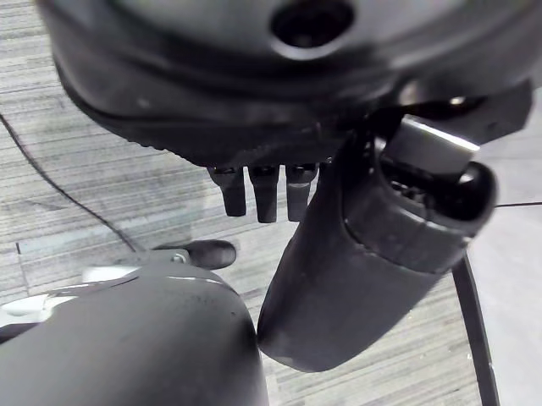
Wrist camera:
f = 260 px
Question: I need to know if the spot at pixel (x=76, y=374) is closer than 14 centimetres to the camera. (yes/no)
Answer: yes

Question: What's the depth to the spot at pixel (x=448, y=357)? A rough figure will do. Spell it out.
Answer: seventy-seven centimetres

Question: I need to know: is the spot at pixel (x=184, y=329) over 5.3 centimetres from the camera? (yes/no)
Answer: yes

Question: Let me know the depth of the spot at pixel (x=152, y=208). A rough figure will do. Spell it out.
Answer: fifty-seven centimetres

Question: What's the distance to the spot at pixel (x=324, y=215) from the camera position? A rough figure will do. Spell it out.
Answer: six centimetres

